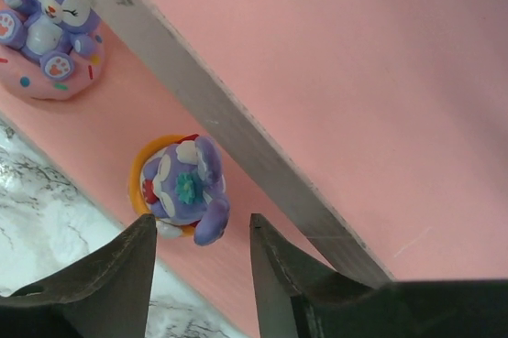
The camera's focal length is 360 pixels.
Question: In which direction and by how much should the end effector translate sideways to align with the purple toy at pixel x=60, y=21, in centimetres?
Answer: 7 cm to the left or so.

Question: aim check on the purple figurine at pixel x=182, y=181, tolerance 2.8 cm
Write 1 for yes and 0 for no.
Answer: 1

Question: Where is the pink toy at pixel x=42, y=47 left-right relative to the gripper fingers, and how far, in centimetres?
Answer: 8 cm to the left, approximately.

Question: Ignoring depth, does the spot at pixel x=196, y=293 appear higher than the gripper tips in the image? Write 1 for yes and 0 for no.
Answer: 0.

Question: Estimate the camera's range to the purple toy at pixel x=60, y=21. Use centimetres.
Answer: Depth: 18 cm.

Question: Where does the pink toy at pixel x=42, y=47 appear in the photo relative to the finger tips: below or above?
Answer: In the photo, the pink toy at pixel x=42, y=47 is above the finger tips.

